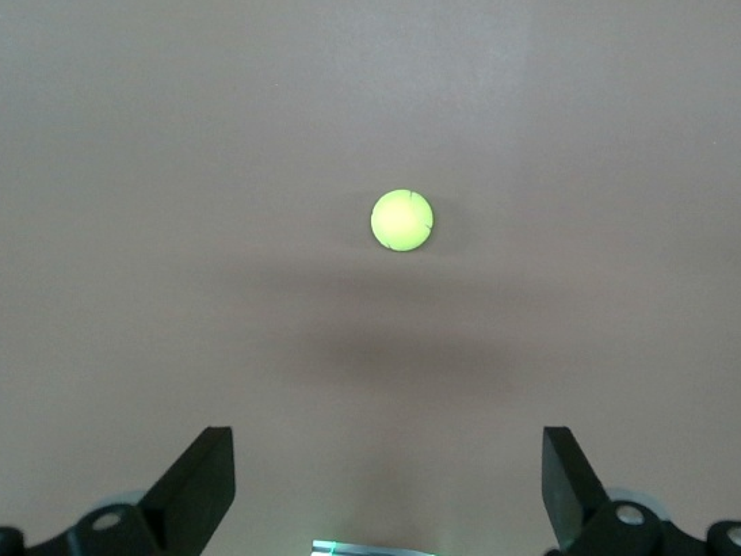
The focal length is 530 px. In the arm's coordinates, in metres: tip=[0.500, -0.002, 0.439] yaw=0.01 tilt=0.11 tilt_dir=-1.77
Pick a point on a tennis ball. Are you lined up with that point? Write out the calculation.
Tennis ball: pixel (401, 217)
Spot straight below the gripper: (421, 219)
Offset right in the image: about -0.021 m
Offset up in the image: about 0.002 m
Image right, in the arm's axes = (cos(yaw), sin(yaw)) = (cos(0.01), sin(0.01)) = (1.000, 0.010)
Image up, in the arm's axes = (-sin(yaw), cos(yaw)) = (-0.010, 1.000)
Move = offset right * image right + offset up * image up = -0.021 * (1.000, 0.010) + 0.002 * (-0.010, 1.000) = (-0.021, 0.002) m
Goal = tip + move = (0.500, -0.002) + (-0.021, 0.002) = (0.479, 0.000) m
Length of the move = sqrt((-0.021)^2 + 0.002^2) = 0.021 m
Lined up (within 0.02 m)? 0.021 >= 0.02, so no
